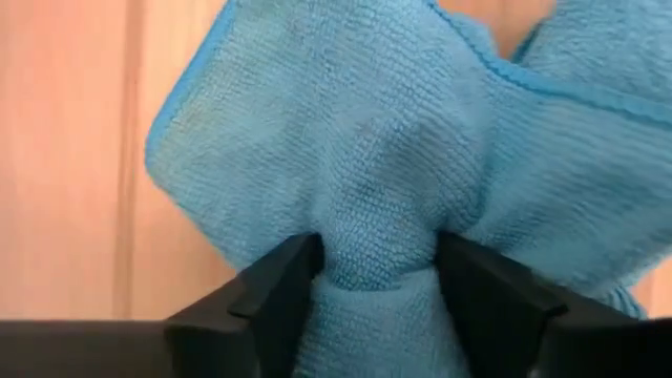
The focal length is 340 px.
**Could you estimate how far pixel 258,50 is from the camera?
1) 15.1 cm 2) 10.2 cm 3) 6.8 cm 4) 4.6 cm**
2

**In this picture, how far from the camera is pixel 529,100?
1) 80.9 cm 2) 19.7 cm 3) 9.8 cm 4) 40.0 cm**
3

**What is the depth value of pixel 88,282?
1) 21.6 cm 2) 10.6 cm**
2

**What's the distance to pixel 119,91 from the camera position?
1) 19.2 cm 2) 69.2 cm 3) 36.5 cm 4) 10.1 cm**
4

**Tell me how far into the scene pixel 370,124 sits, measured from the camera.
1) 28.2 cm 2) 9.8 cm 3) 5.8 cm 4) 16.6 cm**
2

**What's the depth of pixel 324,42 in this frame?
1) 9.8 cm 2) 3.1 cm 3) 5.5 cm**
1

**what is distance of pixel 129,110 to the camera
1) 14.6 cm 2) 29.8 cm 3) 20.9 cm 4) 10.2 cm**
4

